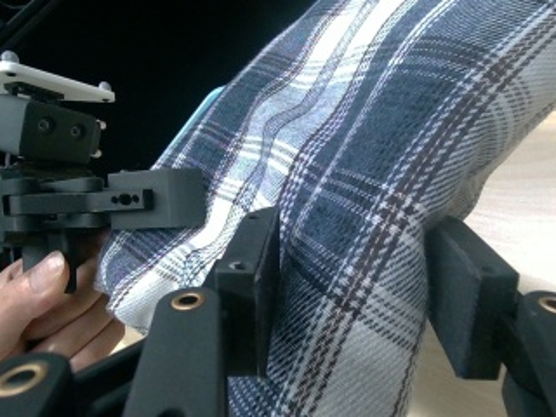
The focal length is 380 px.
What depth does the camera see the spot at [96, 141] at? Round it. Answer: 25 centimetres
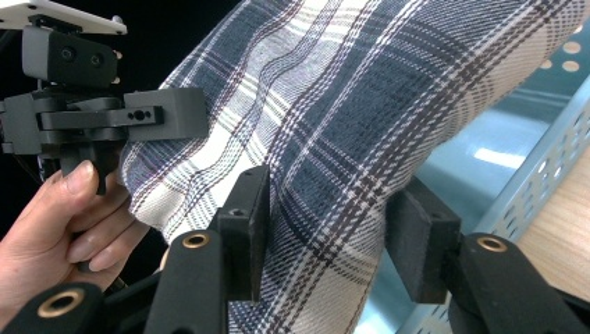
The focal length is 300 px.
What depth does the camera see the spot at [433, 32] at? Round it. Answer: 7 centimetres
